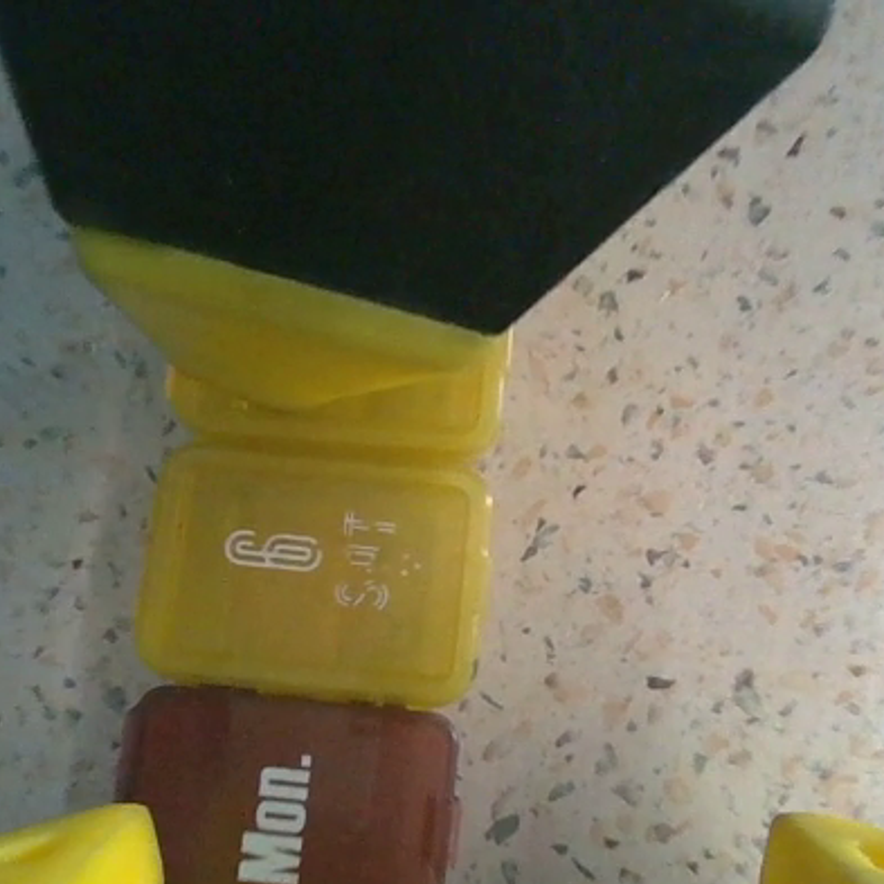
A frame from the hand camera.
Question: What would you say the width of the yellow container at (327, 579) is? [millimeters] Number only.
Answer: 28

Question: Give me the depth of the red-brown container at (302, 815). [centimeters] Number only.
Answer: 10.0

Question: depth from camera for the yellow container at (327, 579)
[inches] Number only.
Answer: 4.0

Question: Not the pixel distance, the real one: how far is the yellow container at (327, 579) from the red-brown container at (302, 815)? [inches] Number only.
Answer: 1.1

